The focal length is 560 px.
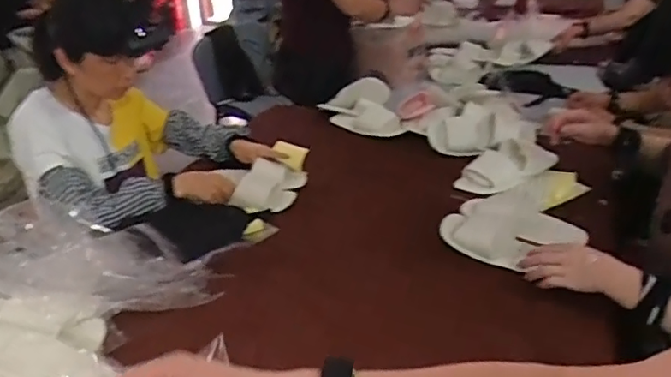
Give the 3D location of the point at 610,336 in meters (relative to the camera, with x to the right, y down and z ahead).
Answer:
(0.430, 0.231, 0.879)

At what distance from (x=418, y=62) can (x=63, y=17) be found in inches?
52.55

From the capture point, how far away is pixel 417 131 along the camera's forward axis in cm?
153.3

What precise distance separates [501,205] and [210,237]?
0.61 metres

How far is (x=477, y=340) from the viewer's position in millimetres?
967

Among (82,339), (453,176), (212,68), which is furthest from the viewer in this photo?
(212,68)

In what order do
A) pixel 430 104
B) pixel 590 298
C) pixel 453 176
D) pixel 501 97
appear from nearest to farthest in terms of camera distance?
pixel 590 298 < pixel 453 176 < pixel 430 104 < pixel 501 97

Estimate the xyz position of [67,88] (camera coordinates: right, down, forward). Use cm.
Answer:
(-59.9, -22.3, 125.6)

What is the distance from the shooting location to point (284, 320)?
3.457 ft

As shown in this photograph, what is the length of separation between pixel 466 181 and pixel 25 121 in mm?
964

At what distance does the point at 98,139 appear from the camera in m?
1.29

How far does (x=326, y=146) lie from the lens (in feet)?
4.62

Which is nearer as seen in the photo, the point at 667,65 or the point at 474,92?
the point at 667,65

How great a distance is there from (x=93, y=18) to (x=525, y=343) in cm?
109.2

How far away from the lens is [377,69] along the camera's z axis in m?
2.30

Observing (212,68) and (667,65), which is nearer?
(667,65)

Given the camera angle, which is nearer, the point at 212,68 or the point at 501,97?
the point at 501,97

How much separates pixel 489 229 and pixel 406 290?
21.8 centimetres

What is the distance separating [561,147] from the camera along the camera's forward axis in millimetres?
1292

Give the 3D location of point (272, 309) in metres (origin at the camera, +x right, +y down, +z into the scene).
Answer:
(-0.117, 0.226, 1.047)

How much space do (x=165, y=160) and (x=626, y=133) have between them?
44.72 inches

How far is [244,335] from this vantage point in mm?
1037

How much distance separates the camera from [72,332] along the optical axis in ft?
2.57
